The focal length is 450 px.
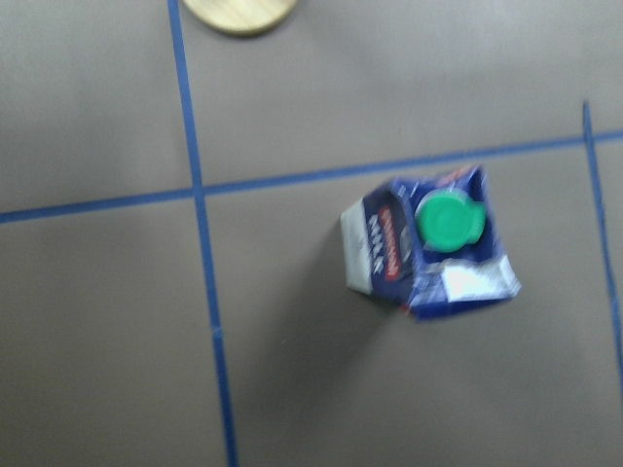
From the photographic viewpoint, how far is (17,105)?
426 millimetres

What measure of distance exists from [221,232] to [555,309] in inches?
13.40

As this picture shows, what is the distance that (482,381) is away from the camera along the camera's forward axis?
0.445 metres

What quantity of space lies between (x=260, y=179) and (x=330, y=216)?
0.252 feet

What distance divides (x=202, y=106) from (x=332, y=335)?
0.254m

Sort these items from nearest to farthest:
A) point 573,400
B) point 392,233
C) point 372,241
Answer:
point 392,233 → point 372,241 → point 573,400

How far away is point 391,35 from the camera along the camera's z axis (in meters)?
0.454

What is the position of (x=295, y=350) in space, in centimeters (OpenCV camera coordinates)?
(-1.6, 11.0, 43.4)

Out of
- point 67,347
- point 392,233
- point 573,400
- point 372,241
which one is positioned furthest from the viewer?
point 573,400

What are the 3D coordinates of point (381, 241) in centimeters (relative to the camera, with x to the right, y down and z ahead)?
(4.7, 0.4, 31.0)

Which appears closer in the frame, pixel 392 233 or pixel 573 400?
pixel 392 233

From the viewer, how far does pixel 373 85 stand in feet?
1.478

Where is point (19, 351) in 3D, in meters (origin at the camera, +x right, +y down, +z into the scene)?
(-0.270, 0.107, 0.417)

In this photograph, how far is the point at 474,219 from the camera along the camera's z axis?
25.3 centimetres

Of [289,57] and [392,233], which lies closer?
[392,233]

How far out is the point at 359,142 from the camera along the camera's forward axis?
0.447 meters

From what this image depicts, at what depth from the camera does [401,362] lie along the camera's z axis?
0.441 metres

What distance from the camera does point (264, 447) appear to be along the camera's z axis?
429 millimetres

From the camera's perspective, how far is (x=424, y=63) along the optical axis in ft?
1.492

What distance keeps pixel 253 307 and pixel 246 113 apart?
0.189m

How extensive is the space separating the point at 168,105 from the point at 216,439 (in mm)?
321

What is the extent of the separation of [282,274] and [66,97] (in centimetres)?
26.6
